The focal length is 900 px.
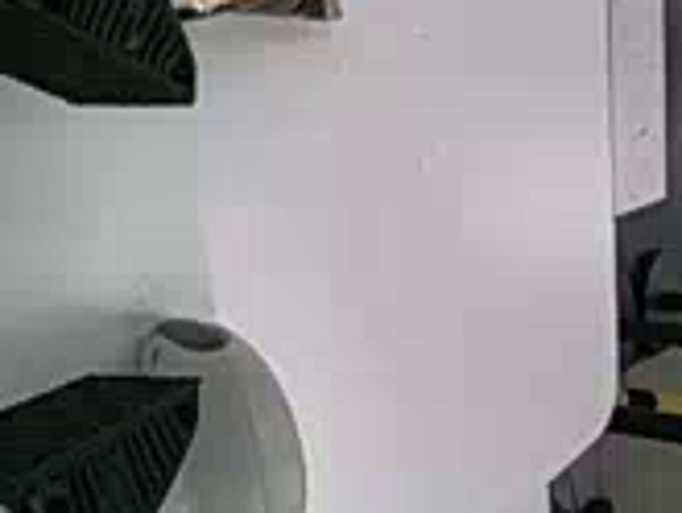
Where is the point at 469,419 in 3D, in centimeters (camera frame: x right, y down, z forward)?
(6.9, 8.7, 47.4)

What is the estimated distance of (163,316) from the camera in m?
0.316

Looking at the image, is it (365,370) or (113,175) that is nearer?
(113,175)

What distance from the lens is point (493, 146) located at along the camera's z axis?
1.564 feet

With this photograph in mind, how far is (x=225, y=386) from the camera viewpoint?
26.0cm

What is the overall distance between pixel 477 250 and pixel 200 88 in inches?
7.67

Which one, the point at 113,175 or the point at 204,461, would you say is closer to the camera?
the point at 204,461

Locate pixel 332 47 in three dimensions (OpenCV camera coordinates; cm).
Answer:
(-0.2, -8.6, 37.5)

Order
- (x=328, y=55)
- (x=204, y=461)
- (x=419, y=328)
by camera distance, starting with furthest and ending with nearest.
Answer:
(x=419, y=328)
(x=328, y=55)
(x=204, y=461)

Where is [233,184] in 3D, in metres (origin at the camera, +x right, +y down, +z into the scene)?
(-0.038, -0.027, 0.339)

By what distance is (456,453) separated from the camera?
0.467 meters

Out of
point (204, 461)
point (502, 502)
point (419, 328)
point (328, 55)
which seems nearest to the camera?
point (204, 461)

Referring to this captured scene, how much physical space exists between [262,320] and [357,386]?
0.225 feet

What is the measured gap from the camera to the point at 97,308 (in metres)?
0.297

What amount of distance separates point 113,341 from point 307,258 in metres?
0.095

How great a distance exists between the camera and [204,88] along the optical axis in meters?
0.326

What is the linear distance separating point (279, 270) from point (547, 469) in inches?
10.71

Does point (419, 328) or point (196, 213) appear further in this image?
point (419, 328)

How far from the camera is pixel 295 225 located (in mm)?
366

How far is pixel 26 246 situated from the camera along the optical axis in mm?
279

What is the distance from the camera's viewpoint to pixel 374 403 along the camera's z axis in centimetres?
41.1

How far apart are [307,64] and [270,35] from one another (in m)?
0.021
